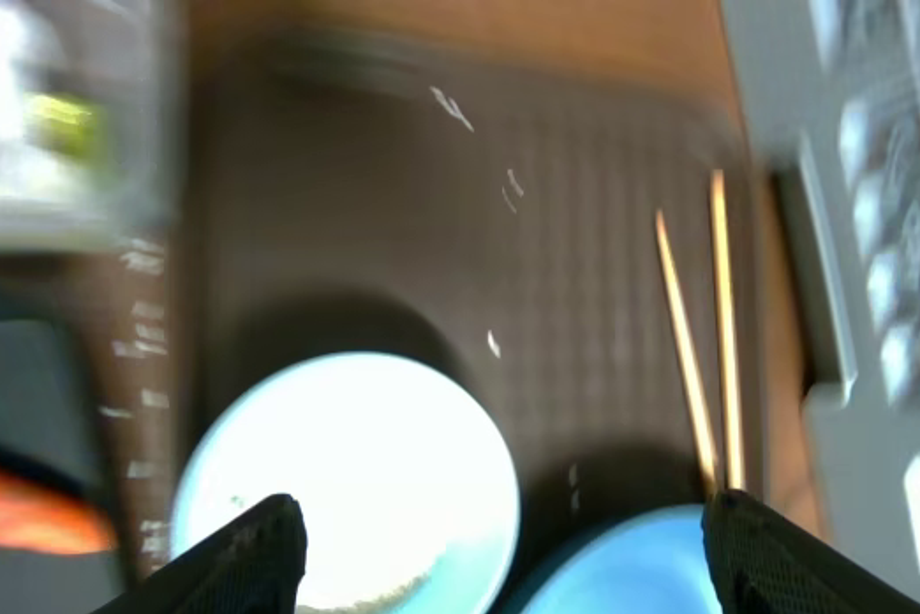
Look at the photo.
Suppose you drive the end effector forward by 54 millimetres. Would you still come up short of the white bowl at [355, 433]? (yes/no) yes
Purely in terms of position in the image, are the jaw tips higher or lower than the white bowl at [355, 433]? lower
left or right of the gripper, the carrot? left
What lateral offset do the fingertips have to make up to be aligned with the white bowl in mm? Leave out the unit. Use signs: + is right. -63
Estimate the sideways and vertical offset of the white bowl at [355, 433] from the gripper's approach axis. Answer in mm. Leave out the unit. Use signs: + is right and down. -63, 76
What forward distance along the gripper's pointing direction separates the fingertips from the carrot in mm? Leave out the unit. 71
